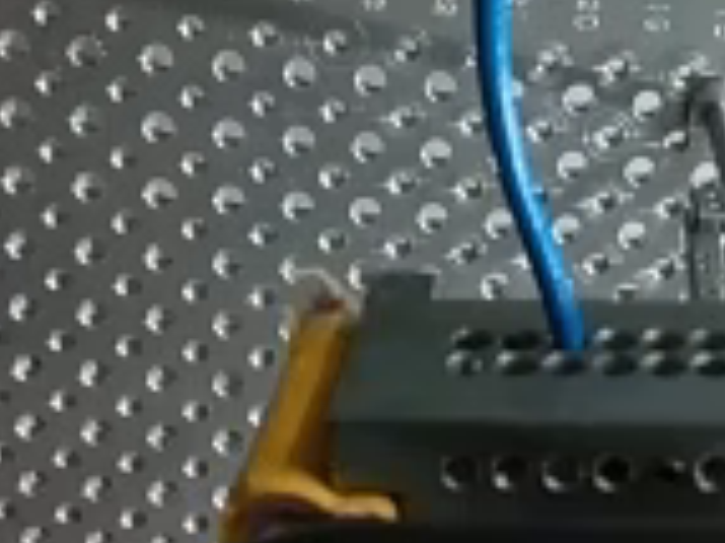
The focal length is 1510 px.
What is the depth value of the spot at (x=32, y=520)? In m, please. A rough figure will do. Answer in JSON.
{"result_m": 0.51}
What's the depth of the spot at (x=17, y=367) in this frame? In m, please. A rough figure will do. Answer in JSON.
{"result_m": 0.49}
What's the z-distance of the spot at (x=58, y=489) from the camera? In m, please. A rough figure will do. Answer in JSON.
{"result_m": 0.50}
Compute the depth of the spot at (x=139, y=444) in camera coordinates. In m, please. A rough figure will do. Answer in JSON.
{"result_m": 0.49}
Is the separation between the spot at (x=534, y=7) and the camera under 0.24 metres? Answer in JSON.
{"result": false}
